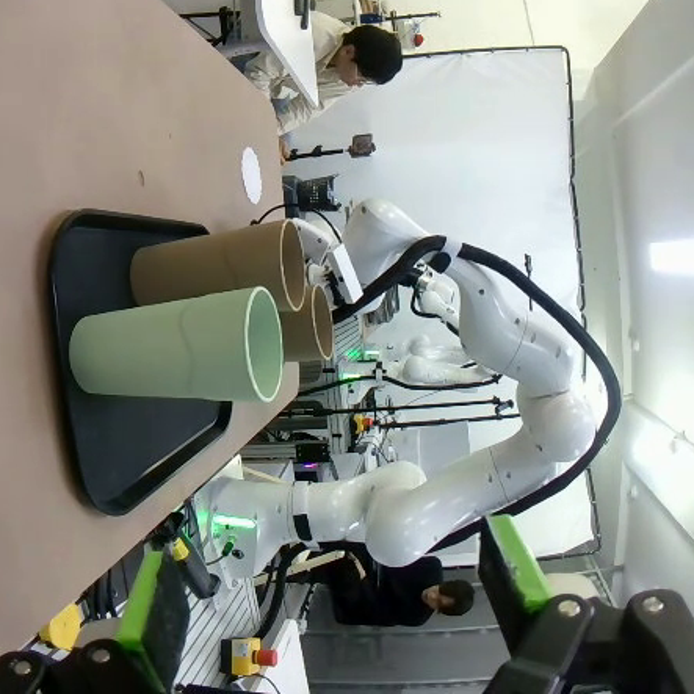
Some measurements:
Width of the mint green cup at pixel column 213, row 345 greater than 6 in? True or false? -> false
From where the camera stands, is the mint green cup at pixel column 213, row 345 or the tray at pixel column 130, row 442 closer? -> the mint green cup
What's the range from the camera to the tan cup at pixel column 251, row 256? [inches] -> roughly 19 in
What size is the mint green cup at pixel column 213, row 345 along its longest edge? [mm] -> roughly 175 mm
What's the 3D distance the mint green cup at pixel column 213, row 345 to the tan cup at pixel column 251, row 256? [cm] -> roughly 13 cm
